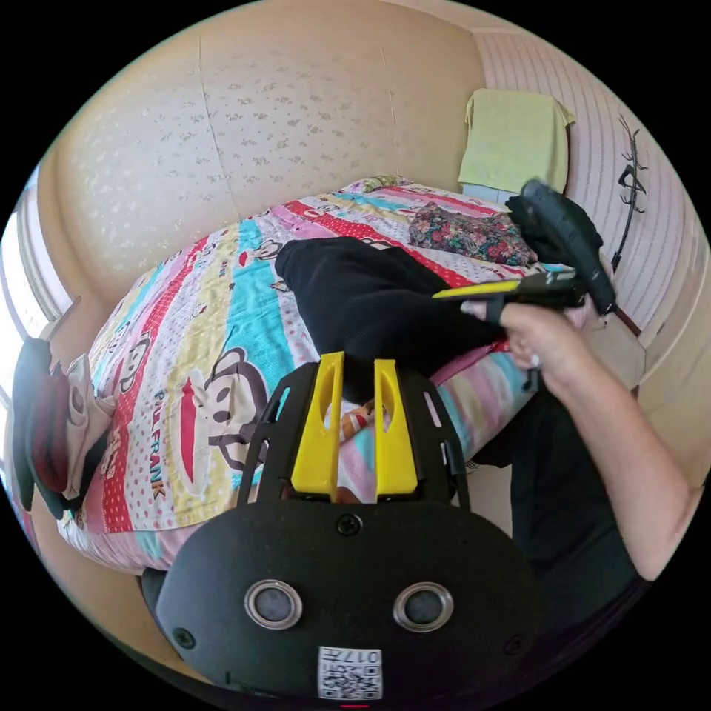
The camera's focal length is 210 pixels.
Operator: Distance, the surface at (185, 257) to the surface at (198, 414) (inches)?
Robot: The surface at (185, 257) and the surface at (198, 414) sit about 44.9 inches from each other.
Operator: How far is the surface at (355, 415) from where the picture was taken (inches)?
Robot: From the viewpoint of this photo, the surface at (355, 415) is 7.5 inches away.
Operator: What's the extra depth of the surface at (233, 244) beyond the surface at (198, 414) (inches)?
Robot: The front-to-back separation from the surface at (198, 414) back to the surface at (233, 244) is 19.6 inches.
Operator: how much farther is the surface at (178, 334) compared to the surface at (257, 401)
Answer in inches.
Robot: The depth offset of the surface at (178, 334) relative to the surface at (257, 401) is 4.8 inches.
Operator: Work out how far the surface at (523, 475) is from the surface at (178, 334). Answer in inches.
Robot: The distance separating the surface at (523, 475) and the surface at (178, 334) is roughly 27.6 inches.
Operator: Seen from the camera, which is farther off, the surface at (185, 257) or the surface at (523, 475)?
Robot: Of the surface at (185, 257) and the surface at (523, 475), the one with the larger depth is the surface at (185, 257).
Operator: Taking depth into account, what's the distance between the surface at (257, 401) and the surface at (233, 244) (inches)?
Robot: The 3D distance between the surface at (257, 401) and the surface at (233, 244) comes to 33.7 inches.
